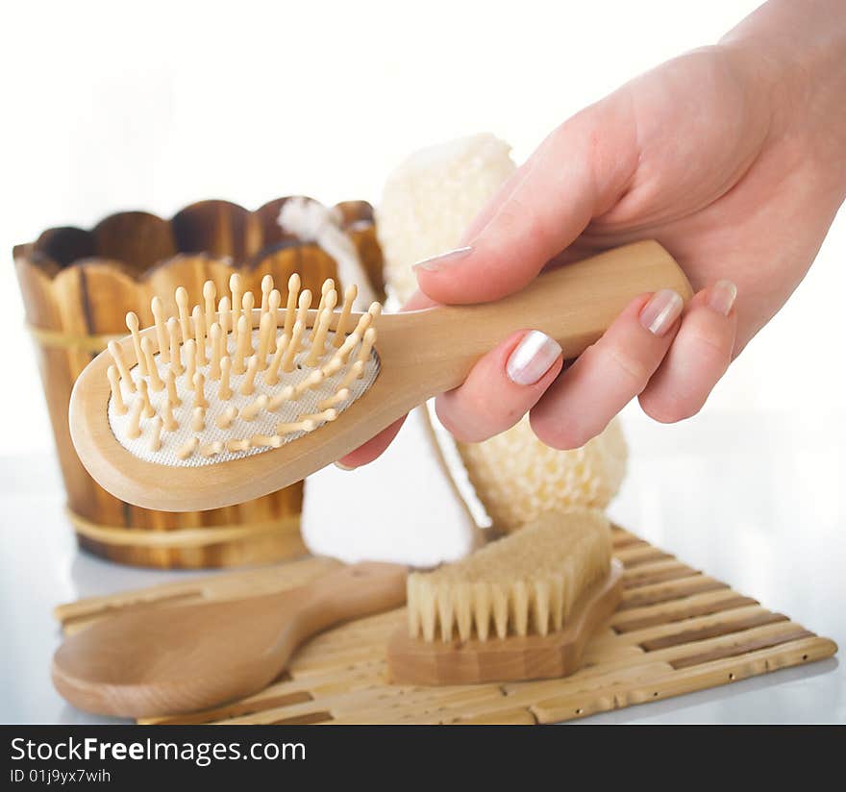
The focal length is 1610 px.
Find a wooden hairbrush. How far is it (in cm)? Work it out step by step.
Position in the image: (306, 376)
Endpoints: (75, 443), (681, 270)
Span in pixels = √((681 − 75)² + (443 − 270)²) = 630 px
Real span ≈ 16.7 cm
Distance = focal length × real span / span in pixels = 1610 × 16.7 / 630 = 42.7 cm
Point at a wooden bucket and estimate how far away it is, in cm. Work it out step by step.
Position in the image: (98, 310)
Endpoints: (159, 564), (179, 212)
Span in pixels = √((179 − 159)² + (564 − 212)²) = 353 px
Real span ≈ 14.3 cm
Distance = focal length × real span / span in pixels = 1610 × 14.3 / 353 = 65.2 cm
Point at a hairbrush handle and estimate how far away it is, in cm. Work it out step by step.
Position in the image: (546, 307)
Endpoints: (410, 353), (679, 266)
Span in pixels = √((679 − 410)² + (353 − 266)²) = 283 px
Real span ≈ 8.2 cm
Distance = focal length × real span / span in pixels = 1610 × 8.2 / 283 = 46.7 cm
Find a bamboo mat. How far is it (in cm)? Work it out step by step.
Position in the image: (615, 666)
Endpoints: (67, 631), (834, 643)
Span in pixels = √((834 − 67)² + (643 − 631)²) = 767 px
Real span ≈ 26.1 cm
Distance = focal length × real span / span in pixels = 1610 × 26.1 / 767 = 54.8 cm
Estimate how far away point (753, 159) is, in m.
0.52
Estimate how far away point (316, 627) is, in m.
0.57
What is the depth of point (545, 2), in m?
0.86
